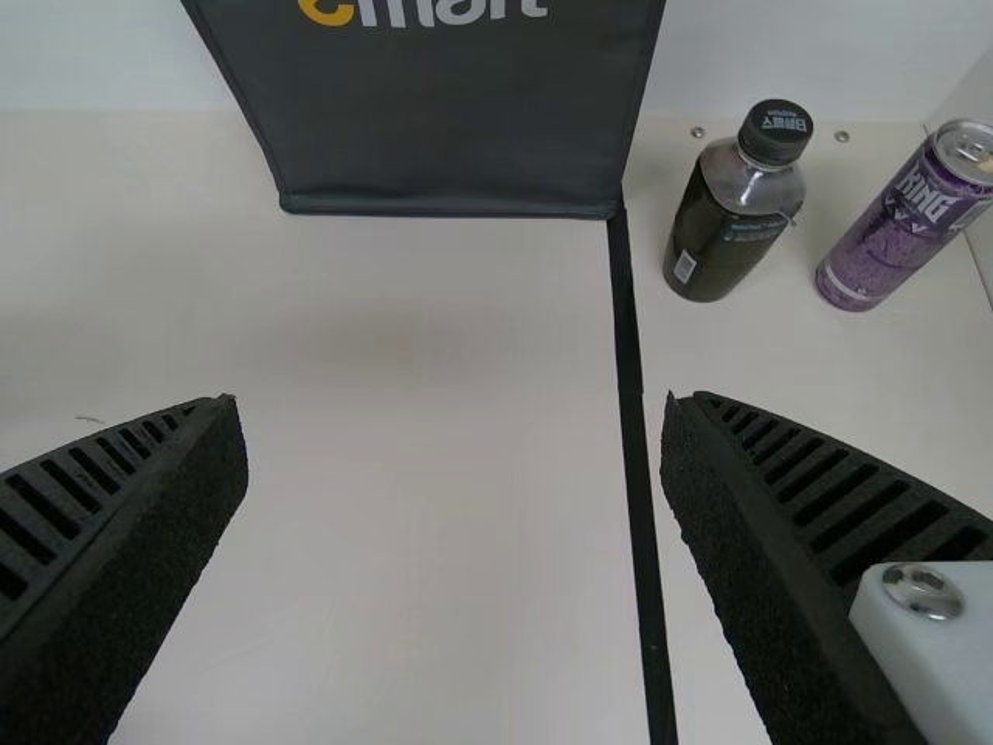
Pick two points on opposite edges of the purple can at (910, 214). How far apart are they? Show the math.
Real size: about 5.5 cm
Endpoints: (882, 190), (945, 244)
Size in the image = sqrt((945 - 882)^2 + (244 - 190)^2) = 83 px
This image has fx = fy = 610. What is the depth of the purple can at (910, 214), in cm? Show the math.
Distance from the camera = focal length * real size / size in the image = 610 * 5.5 / 83 = 40.4 cm
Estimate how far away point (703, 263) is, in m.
0.455
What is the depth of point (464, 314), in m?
0.503
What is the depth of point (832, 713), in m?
0.059
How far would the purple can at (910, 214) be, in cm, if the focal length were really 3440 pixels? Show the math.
Distance from the camera = focal length * real size / size in the image = 3440 * 5.5 / 83 = 228.0 cm
